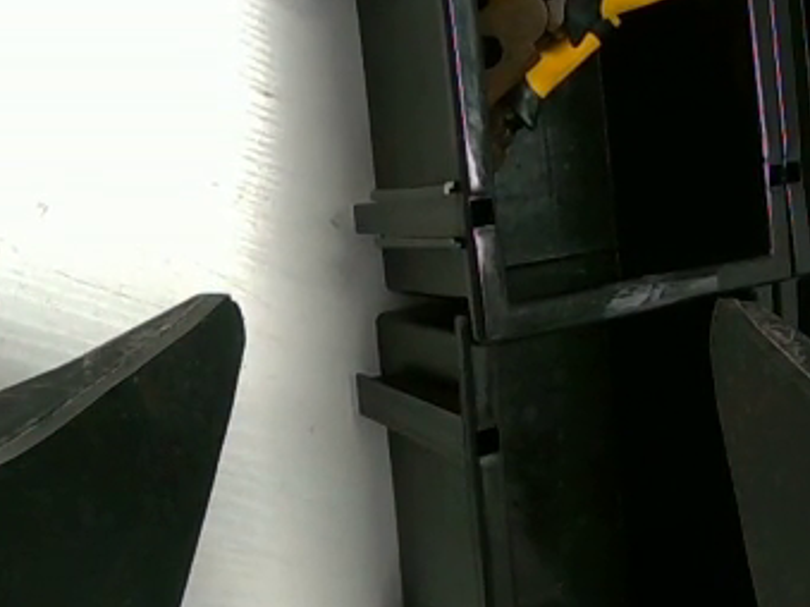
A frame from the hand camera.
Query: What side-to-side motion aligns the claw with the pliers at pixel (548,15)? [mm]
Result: 18 millimetres to the right.
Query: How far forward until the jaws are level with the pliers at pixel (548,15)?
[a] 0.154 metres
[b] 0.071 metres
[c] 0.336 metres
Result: [a] 0.154 metres
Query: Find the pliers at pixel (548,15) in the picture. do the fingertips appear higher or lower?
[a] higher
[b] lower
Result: [b] lower
